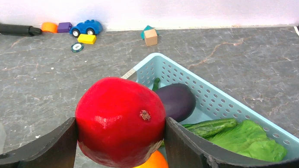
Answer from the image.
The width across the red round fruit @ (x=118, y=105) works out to 63 mm.
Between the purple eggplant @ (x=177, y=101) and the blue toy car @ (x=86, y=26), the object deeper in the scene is the blue toy car.
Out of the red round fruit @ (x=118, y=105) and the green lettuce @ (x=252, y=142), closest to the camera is the red round fruit.
